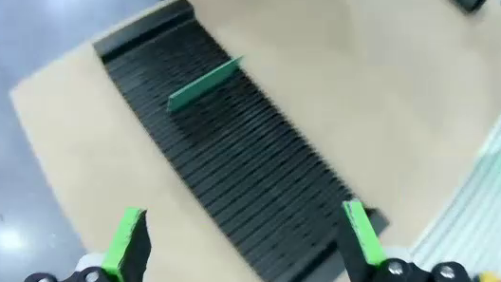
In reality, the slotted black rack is 17.2 cm wide.
